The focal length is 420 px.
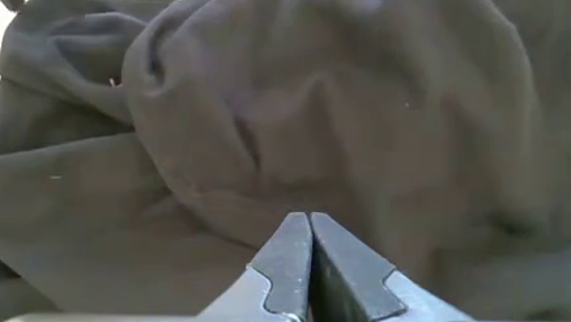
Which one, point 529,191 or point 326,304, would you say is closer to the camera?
point 326,304

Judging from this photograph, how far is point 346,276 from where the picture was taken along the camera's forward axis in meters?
0.072

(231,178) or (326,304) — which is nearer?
(326,304)

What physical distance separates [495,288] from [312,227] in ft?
0.481

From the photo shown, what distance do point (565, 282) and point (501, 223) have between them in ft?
0.117

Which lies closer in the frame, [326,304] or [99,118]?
[326,304]

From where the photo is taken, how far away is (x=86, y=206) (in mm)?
208

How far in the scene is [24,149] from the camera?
219 millimetres

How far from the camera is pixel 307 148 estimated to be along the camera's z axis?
203mm

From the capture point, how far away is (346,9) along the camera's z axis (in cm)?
20.4

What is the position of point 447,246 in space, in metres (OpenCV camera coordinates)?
(0.079, 0.042, 0.212)

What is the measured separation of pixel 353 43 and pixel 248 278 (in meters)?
0.162

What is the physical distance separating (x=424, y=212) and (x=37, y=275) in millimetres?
191

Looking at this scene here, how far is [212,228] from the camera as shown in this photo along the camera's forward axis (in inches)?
8.13

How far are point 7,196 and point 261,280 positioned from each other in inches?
7.44

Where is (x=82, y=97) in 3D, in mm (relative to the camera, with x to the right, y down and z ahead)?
(-111, -35, 224)

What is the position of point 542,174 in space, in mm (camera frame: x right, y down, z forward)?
(126, 7, 216)

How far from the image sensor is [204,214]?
204 millimetres

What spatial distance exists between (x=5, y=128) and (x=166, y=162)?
3.92 inches

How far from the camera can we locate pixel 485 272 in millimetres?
207

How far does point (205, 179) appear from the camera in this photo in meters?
0.202
